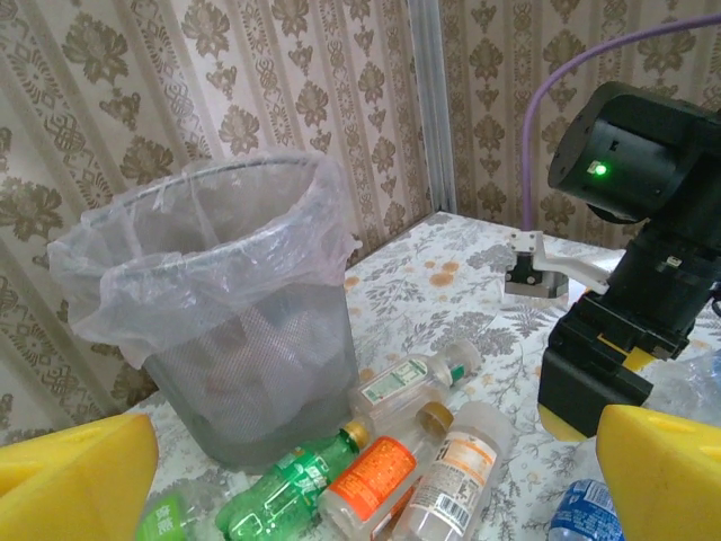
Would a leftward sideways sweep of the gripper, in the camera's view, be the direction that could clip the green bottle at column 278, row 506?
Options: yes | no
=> yes
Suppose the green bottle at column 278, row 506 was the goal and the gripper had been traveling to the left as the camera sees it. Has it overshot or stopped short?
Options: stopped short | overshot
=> stopped short
